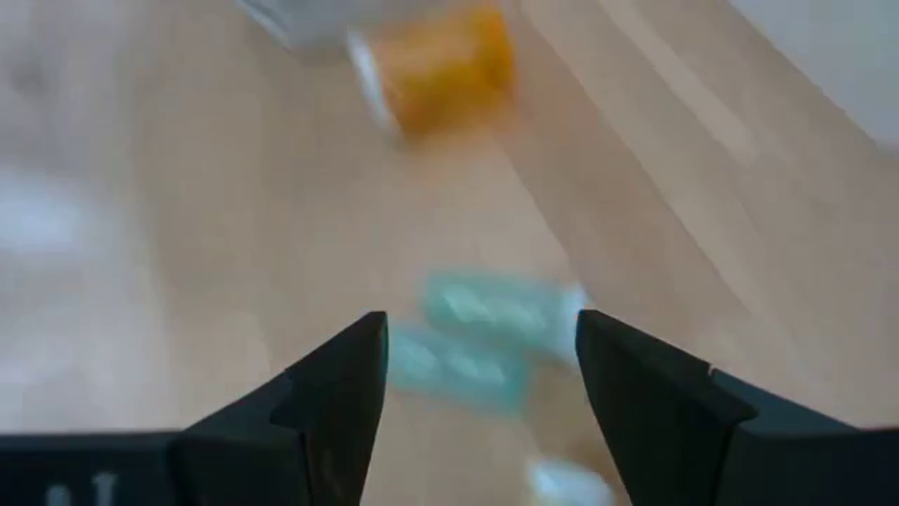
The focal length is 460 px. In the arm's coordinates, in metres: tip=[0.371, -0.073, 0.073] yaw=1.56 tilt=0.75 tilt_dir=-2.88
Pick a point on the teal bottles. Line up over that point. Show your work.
Teal bottles: at (485, 331)
Going straight down, the gripper lands at: (522, 365)
Gap right in the image ≈ -0.015 m
Gap up in the image ≈ 0.014 m
Image right, in the arm's axes = (cos(yaw), sin(yaw)) = (cos(1.56), sin(1.56)) = (0.011, 1.000)
Image up, in the arm's axes = (-sin(yaw), cos(yaw)) = (-1.000, 0.011)
Move = gap right · image right + gap up · image up = -0.015 · (0.011, 1.000) + 0.014 · (-1.000, 0.011) = (-0.014, -0.015) m
Goal = tip + move = (0.371, -0.073) + (-0.014, -0.015) = (0.357, -0.088) m
Distance to move = √((-0.014)² + (-0.015)²) = 0.021 m
Lined up to begin with (within 0.02 m)? 0.021 ≥ 0.02, so no
